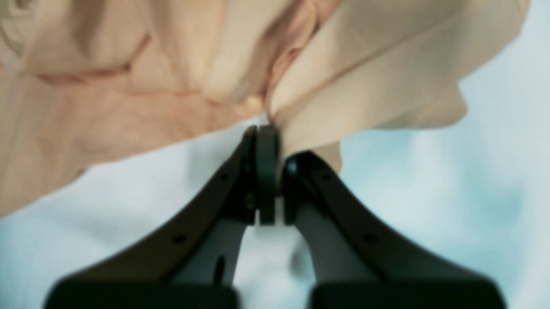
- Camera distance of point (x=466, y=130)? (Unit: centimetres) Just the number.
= 13.8
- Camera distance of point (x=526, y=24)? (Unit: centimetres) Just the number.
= 13.8
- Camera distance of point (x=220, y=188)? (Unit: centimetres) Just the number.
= 7.8
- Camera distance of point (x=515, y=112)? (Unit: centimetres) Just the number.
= 13.5
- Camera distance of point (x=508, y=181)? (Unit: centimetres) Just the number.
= 13.4
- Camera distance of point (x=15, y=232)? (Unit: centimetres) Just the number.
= 17.3
